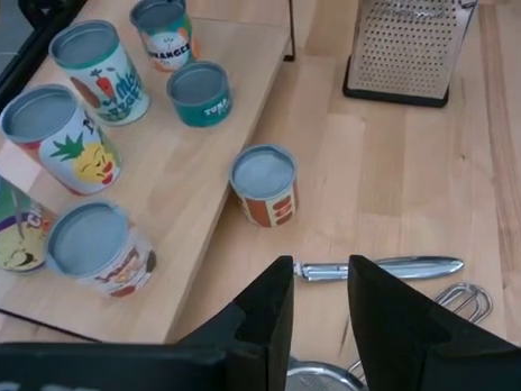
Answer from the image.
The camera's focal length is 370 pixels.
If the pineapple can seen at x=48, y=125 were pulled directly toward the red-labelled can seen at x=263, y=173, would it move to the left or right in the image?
right
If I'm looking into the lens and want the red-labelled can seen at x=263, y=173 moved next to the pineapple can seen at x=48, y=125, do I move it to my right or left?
right
